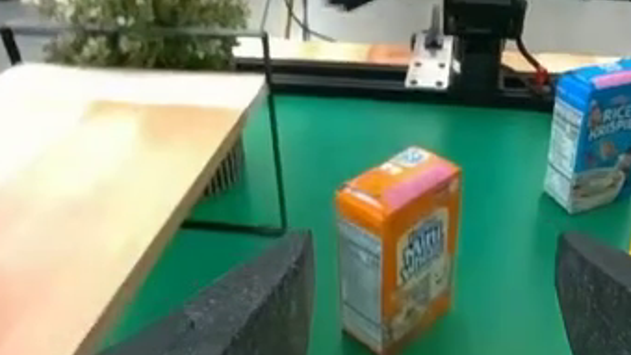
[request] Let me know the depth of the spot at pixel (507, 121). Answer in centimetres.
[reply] Approximately 65.3 centimetres.
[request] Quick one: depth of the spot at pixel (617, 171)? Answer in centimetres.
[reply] 50.0 centimetres from the camera.
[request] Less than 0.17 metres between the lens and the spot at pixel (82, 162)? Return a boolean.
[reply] false
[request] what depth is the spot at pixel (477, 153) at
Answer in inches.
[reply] That's 23.7 inches.
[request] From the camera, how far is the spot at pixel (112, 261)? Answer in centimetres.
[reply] Somewhere near 28.2 centimetres.
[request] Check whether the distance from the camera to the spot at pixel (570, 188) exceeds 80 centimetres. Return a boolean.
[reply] false
